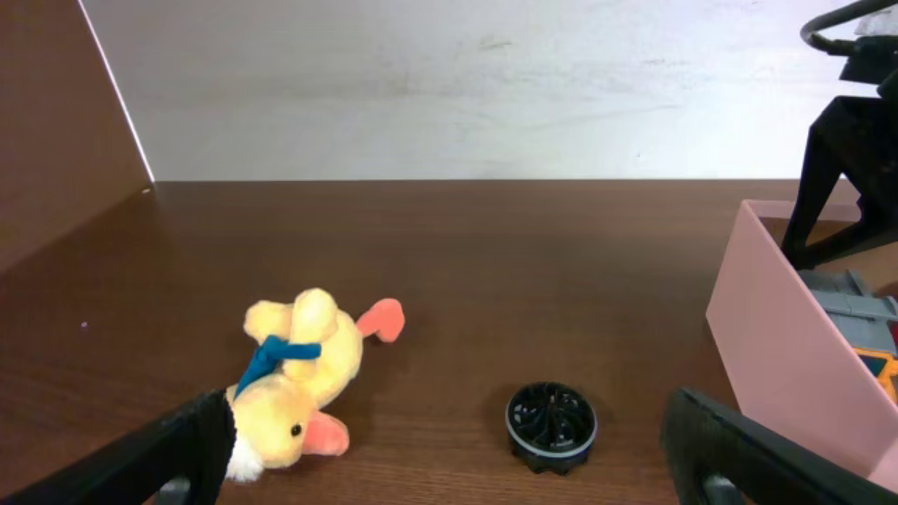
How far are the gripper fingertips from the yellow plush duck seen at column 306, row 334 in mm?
201 mm
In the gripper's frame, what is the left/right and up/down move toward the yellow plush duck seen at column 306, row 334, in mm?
88 mm left / 94 mm down
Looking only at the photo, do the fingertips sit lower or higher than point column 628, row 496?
higher
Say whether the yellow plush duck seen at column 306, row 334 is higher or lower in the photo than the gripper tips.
higher
